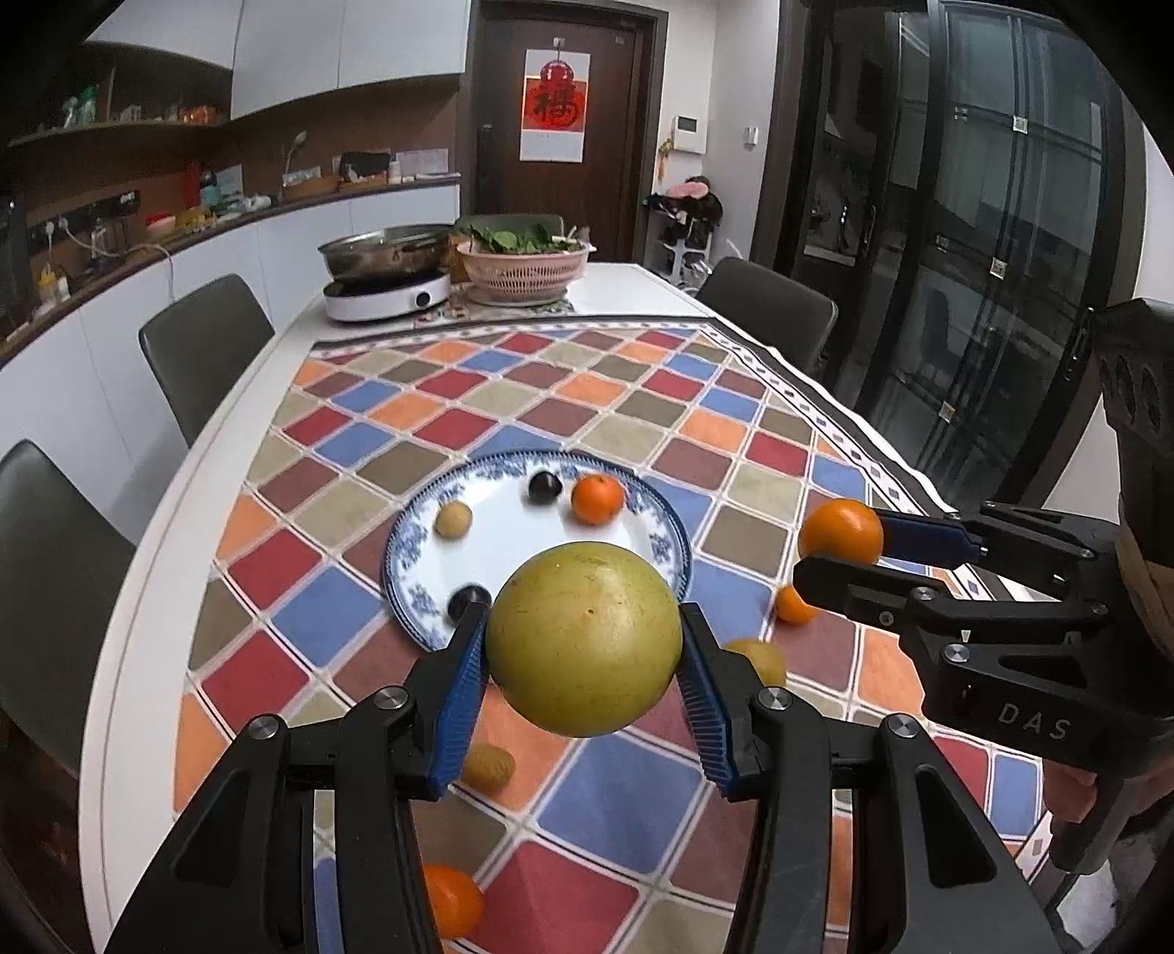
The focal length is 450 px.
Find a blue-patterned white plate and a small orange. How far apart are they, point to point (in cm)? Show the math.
Blue-patterned white plate: pixel (425, 568), depth ≈ 30.0 cm
Small orange: pixel (841, 528), depth ≈ 13.5 cm
Gap in the image plane ≈ 20.1 cm
Depth gap = 30.0 − 13.5 = 16.5 cm
Distance = √(gap in the image plane² + depth gap²) = √(20.1² + 16.5²) = 26.0 cm
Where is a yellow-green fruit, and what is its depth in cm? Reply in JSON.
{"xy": [585, 627], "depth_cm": 8.8}
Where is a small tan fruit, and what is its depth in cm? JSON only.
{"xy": [486, 770], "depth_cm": 18.9}
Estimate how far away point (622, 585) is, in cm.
9.6
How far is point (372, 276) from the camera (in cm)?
65.2
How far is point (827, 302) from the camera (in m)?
0.671
